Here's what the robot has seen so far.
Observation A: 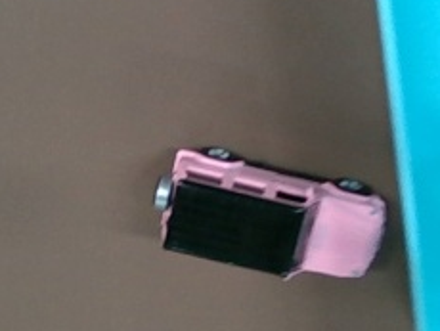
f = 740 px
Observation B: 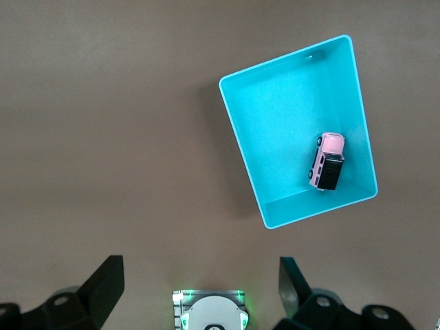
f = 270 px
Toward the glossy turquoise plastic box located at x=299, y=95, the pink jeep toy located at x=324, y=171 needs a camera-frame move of 0.05m left, 0.17m up and 0.01m forward.
